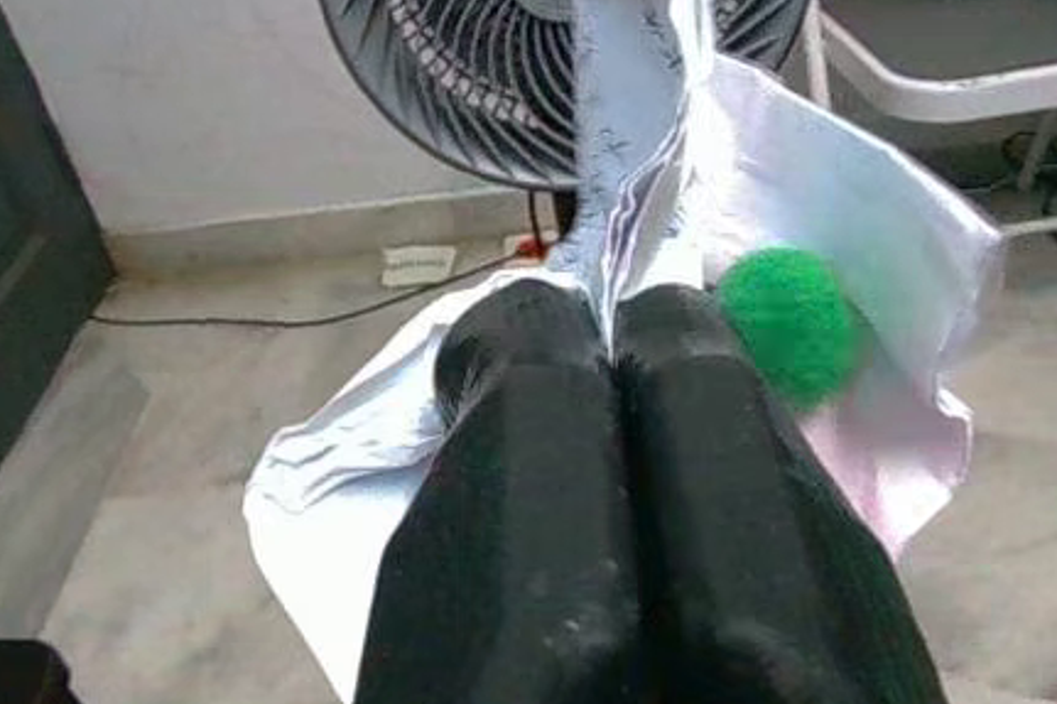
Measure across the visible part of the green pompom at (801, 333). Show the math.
Real size ≈ 1.9 cm
Endpoints: (756, 253), (836, 393)
Apparent size = sqrt((836 - 756)^2 + (393 - 253)^2) = 161 px
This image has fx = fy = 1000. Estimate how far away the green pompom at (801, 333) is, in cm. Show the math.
Depth = focal length * real size / apparent size = 1000 * 1.9 / 161 = 11.8 cm
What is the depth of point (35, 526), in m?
1.154
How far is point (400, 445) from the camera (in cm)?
11.5
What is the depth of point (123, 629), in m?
1.021
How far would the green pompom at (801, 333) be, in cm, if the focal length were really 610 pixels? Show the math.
Depth = focal length * real size / apparent size = 610 * 1.9 / 161 = 7.2 cm
